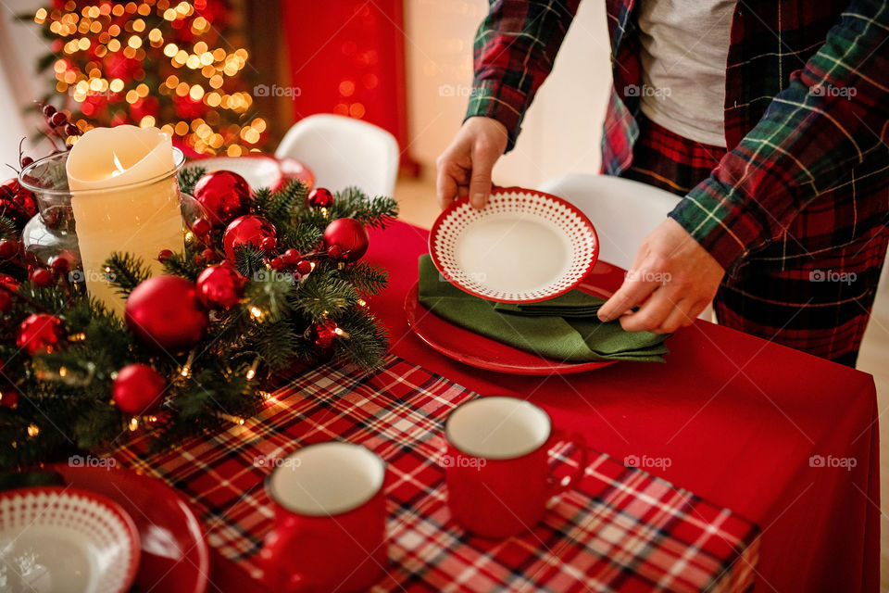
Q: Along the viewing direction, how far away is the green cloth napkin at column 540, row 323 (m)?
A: Looks like 1.097 m.
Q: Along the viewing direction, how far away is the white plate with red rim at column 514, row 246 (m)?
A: Looks like 1.197 m.
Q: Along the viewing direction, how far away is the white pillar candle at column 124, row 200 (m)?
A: Looks like 0.962 m.
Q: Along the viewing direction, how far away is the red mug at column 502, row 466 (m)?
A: Looks like 0.810 m.
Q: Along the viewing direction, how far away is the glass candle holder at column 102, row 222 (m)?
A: Looks like 0.963 m.
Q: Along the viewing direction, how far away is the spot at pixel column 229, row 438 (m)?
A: Looks like 0.957 m.
